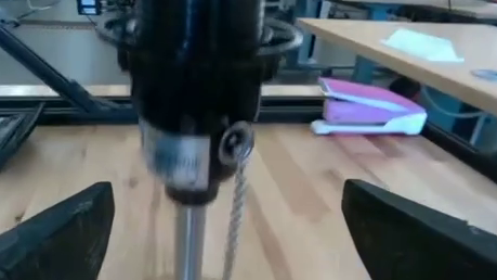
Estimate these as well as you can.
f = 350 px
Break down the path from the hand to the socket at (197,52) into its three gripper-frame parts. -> Left 0.011 metres; up 0.045 metres; back 0.012 metres
